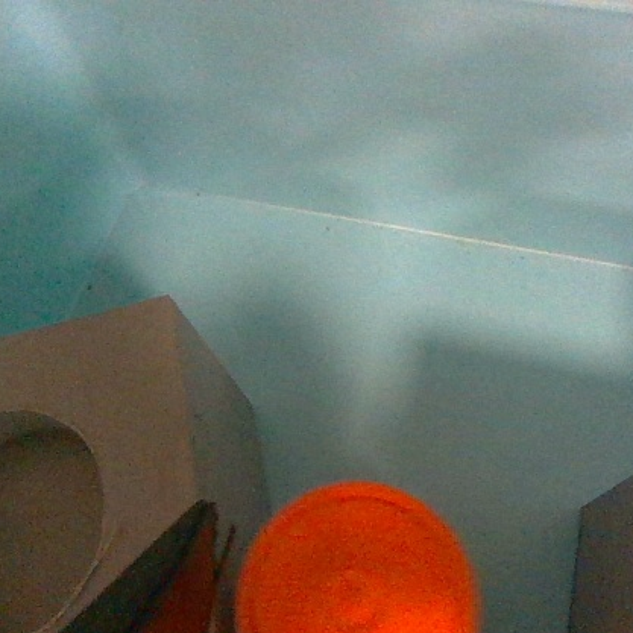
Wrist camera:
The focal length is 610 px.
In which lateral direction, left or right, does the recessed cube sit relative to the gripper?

left

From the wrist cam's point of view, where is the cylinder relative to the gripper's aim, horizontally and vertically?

left by 0.7cm and down by 2.1cm

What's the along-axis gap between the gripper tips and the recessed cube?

approx. 3.0cm

